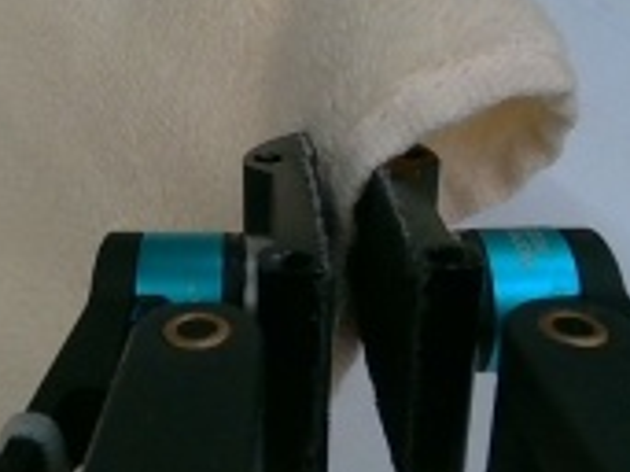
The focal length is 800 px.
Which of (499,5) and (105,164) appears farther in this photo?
(105,164)

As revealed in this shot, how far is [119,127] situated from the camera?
6.96 inches

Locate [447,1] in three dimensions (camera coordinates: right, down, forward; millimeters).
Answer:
(18, -33, 111)

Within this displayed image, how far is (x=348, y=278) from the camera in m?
0.11

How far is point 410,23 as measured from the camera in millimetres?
110

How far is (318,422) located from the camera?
83 mm

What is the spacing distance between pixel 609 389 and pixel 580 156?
0.18 m

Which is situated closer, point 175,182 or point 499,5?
point 499,5

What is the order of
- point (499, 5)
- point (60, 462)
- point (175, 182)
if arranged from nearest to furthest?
1. point (60, 462)
2. point (499, 5)
3. point (175, 182)

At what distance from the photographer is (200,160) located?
0.17m

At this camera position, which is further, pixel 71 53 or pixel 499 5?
pixel 71 53

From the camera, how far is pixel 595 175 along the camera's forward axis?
0.23 m

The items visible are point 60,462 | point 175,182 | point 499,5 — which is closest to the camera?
point 60,462

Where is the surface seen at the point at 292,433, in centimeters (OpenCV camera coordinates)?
(-0.2, 2.0, 8.3)

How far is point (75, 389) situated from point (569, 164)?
0.619 feet

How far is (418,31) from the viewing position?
108 millimetres

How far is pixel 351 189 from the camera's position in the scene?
0.350ft

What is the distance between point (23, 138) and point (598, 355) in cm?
16.4

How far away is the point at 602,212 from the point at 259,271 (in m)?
0.17

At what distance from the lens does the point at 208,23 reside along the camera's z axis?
160 mm

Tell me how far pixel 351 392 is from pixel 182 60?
92 mm

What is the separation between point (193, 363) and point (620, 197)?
0.613 ft

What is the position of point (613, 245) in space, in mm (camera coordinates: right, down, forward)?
(78, 2, 219)
